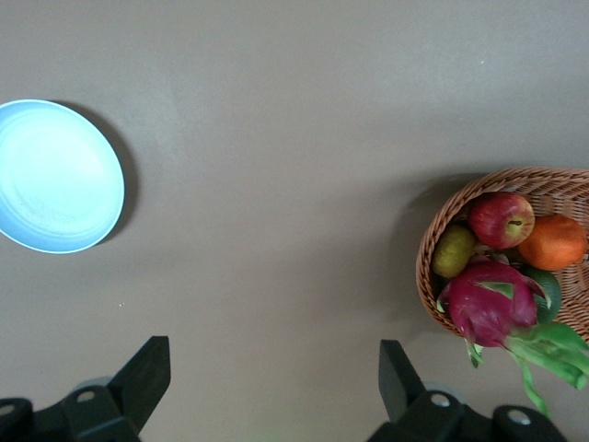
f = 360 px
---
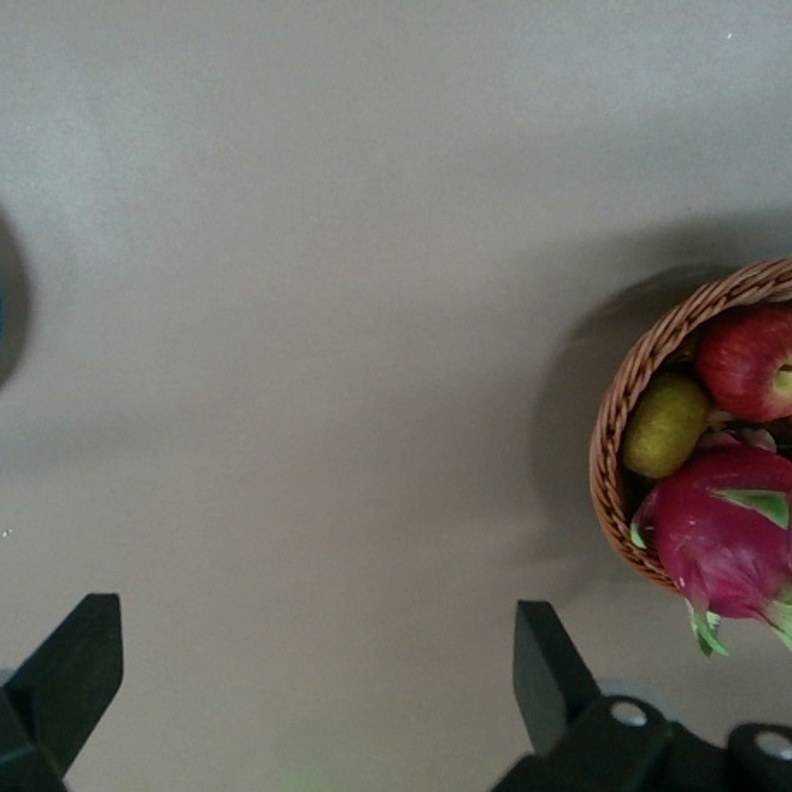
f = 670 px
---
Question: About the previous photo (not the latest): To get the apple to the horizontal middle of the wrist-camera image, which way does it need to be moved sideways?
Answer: Left

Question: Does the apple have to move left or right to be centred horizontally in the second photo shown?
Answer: Left

